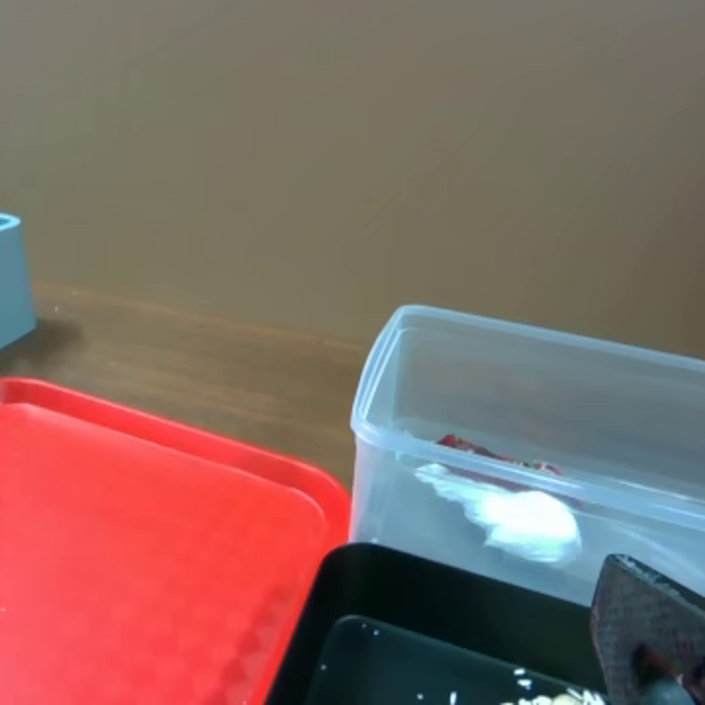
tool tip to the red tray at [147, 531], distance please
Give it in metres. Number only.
0.289

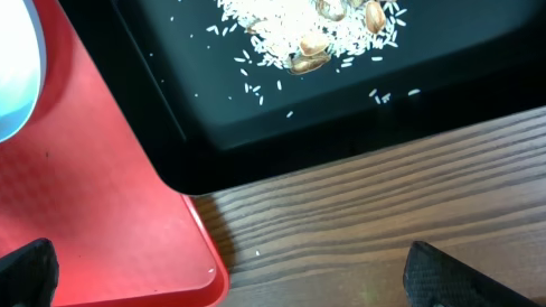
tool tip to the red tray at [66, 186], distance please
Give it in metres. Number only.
0.275

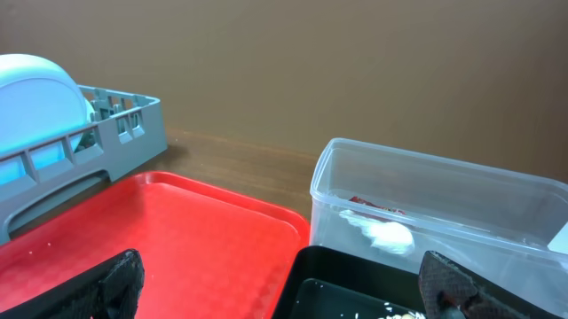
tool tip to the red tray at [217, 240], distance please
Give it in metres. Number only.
0.290

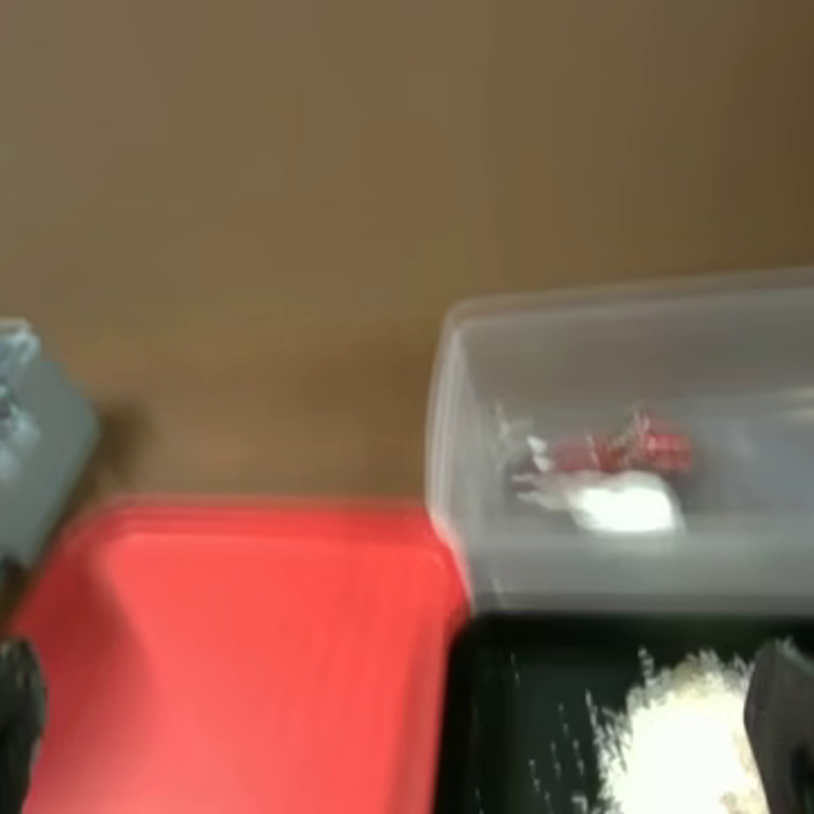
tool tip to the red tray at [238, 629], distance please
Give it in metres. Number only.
0.388

